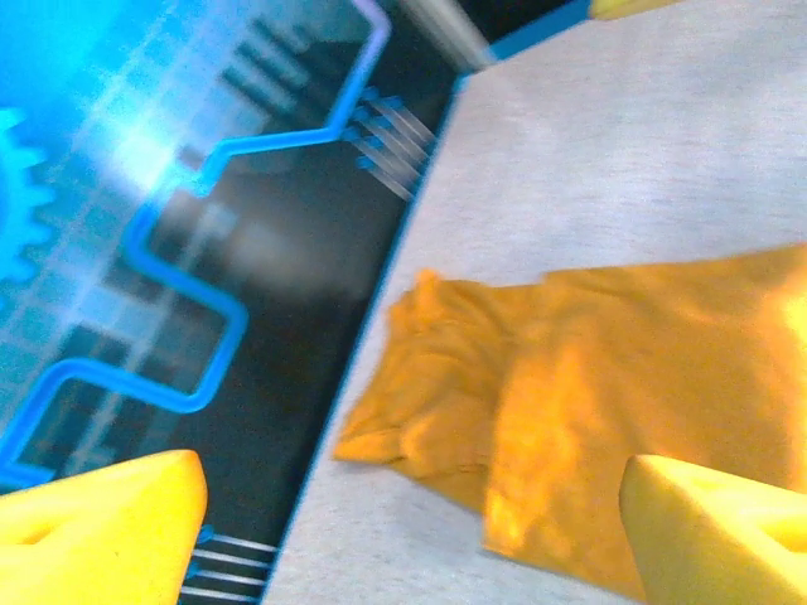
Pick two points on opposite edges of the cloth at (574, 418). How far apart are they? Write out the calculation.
Physical span ≈ 24.4 cm
Edge pixels: (564, 271), (587, 582)
Span in pixels = √((587 - 564)² + (582 - 271)²) = 312 px
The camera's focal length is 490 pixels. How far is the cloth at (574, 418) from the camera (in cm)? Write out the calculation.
Distance = focal length · physical span / span in pixels = 490 · 24.4 / 312 = 38.3 cm
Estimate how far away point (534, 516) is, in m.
0.362
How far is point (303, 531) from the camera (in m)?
0.542
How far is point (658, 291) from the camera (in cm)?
37.2
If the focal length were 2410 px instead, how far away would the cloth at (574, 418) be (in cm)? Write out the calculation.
Distance = focal length · physical span / span in pixels = 2410 · 24.4 / 312 = 188.5 cm
